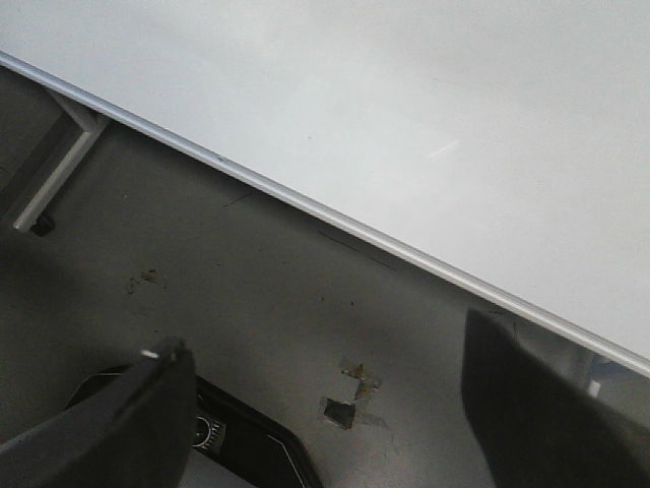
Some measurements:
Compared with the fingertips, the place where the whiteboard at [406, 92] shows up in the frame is higher.
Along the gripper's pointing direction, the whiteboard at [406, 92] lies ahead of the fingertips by 29.8 centimeters.
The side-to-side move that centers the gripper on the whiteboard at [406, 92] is 5.9 centimeters right.
